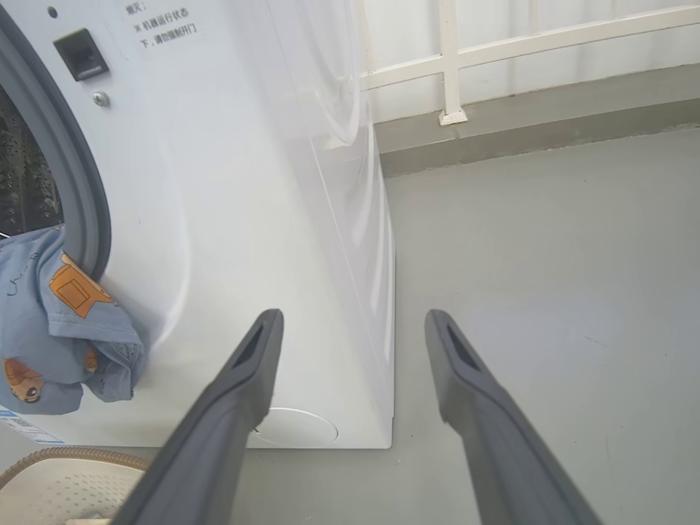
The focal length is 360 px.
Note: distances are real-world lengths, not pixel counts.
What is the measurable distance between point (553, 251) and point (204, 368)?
1.931 ft

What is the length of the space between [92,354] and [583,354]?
56.7 cm

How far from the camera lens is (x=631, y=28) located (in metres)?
0.773

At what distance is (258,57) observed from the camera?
6.45 inches

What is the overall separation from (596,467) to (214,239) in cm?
44.3

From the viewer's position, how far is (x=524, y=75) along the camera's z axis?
938mm

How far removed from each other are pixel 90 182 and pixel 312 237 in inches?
6.17

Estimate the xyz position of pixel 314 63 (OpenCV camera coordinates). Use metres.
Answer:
(-0.025, -0.145, 0.254)

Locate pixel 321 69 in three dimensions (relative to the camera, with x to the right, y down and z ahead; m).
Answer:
(-0.021, -0.150, 0.273)

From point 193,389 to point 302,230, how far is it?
0.240 m

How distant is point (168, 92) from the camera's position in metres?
0.169

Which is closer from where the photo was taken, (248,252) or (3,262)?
(248,252)

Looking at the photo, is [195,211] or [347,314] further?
[347,314]

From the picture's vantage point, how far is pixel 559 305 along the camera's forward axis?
0.537 metres

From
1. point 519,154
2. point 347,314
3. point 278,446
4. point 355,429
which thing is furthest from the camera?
point 519,154

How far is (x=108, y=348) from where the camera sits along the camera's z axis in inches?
11.86

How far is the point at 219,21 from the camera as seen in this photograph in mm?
148

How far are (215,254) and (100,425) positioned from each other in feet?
1.254

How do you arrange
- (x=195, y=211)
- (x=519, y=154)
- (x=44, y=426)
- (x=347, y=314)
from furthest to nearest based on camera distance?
(x=519, y=154), (x=44, y=426), (x=347, y=314), (x=195, y=211)

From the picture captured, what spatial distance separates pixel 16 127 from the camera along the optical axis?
49.6 centimetres

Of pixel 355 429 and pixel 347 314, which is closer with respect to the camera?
pixel 347 314

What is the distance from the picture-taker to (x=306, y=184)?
0.694 ft

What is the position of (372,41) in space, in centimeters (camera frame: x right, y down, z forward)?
(5.7, -53.3, 84.4)
